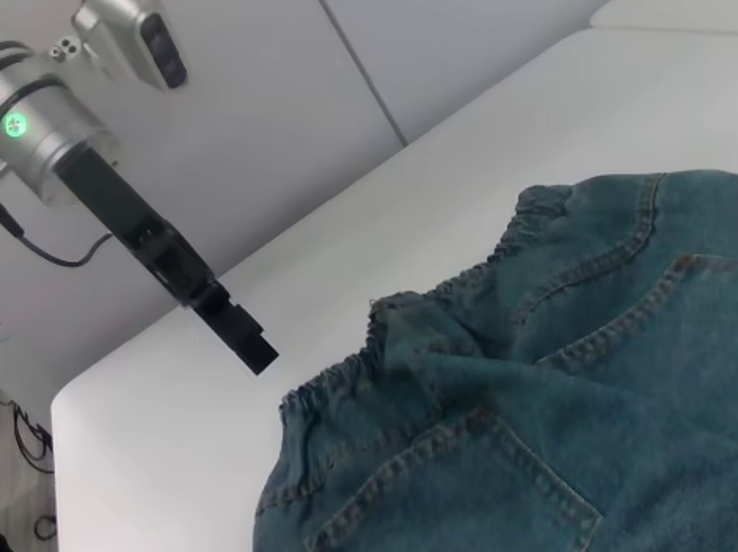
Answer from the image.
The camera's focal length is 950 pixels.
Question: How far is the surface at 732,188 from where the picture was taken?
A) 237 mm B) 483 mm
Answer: B

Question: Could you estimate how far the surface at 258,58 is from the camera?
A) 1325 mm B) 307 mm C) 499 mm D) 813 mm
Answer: D

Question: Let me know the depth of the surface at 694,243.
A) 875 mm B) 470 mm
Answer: B

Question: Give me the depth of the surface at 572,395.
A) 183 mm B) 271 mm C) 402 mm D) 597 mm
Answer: C

